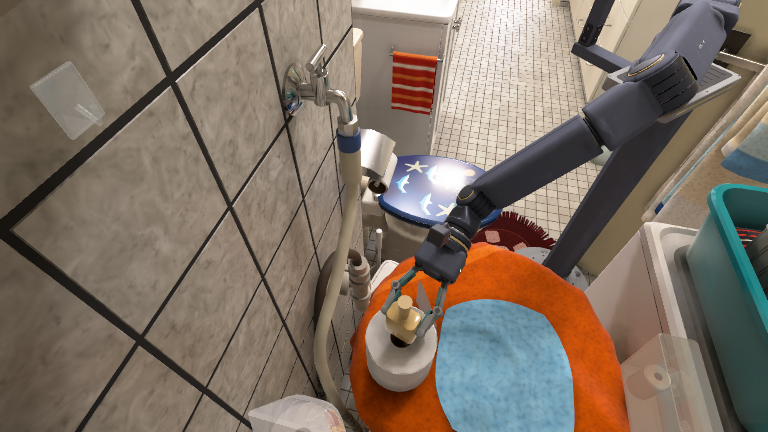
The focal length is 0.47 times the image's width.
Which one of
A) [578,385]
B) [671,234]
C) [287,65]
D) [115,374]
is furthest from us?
[671,234]

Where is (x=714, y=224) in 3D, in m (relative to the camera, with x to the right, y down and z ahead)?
(0.550, 0.014, 0.625)

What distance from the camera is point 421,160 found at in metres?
1.446

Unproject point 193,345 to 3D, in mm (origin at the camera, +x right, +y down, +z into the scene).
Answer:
(-199, 135, 392)

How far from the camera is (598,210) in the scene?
3.801 ft

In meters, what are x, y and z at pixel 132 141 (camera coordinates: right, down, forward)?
(-0.180, -0.053, 0.268)

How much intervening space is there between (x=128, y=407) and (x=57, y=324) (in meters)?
0.120

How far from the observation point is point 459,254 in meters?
0.585

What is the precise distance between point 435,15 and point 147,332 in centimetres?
136.6

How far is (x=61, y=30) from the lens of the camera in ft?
0.683

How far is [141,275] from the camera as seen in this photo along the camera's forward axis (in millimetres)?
302

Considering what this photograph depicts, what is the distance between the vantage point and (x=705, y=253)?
0.642 meters

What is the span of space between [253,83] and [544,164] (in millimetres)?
416

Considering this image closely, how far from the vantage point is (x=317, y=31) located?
54.6 centimetres

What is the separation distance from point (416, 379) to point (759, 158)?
2.903 feet

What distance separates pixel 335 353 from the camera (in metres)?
1.124

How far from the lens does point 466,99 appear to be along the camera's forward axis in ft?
8.149

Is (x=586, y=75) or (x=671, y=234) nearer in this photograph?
(x=671, y=234)

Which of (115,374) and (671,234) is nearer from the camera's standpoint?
(115,374)

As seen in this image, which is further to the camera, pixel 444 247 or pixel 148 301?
pixel 444 247

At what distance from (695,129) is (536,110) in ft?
4.651

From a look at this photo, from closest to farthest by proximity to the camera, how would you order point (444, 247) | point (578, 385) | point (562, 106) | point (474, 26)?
1. point (444, 247)
2. point (578, 385)
3. point (562, 106)
4. point (474, 26)

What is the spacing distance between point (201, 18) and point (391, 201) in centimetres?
101.9
